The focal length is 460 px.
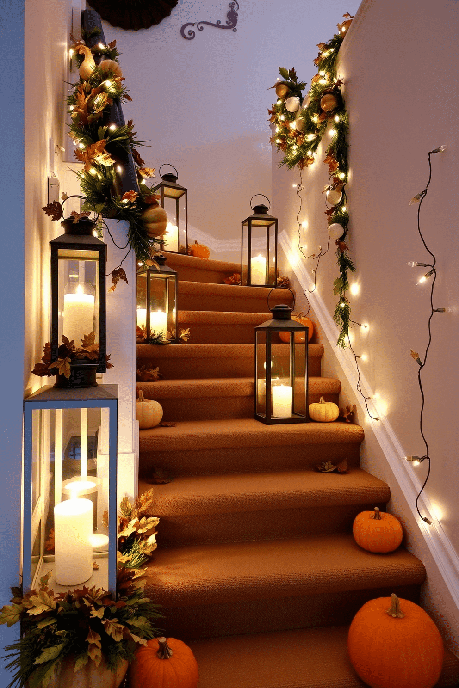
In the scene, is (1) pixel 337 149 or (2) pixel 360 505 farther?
(1) pixel 337 149

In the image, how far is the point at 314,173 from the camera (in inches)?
113

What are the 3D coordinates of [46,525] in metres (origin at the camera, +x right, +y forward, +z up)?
(-0.59, 1.48, -0.59)

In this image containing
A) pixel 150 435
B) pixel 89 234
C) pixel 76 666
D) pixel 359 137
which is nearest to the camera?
pixel 76 666

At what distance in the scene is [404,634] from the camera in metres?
1.29

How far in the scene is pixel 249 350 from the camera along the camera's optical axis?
2.51 m

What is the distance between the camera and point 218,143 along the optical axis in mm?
4441

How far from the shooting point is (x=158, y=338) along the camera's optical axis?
2395 mm

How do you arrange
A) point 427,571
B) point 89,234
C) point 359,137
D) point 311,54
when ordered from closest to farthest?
point 89,234 < point 427,571 < point 359,137 < point 311,54

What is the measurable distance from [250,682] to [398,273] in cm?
151

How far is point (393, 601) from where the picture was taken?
135cm

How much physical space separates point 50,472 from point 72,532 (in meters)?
0.31

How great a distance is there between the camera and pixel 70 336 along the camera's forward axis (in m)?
1.32

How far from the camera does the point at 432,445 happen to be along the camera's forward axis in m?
1.63

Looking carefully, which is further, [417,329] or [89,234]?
[417,329]

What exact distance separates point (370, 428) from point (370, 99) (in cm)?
152

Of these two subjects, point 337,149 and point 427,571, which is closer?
point 427,571

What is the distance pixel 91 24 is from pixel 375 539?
272 cm

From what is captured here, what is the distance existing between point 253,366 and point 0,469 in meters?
1.57

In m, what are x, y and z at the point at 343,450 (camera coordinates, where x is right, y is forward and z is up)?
(0.53, 2.12, -0.49)

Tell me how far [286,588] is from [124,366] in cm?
91

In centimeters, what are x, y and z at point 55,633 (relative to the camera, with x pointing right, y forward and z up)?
(-41, 108, -69)

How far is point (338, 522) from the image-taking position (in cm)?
186
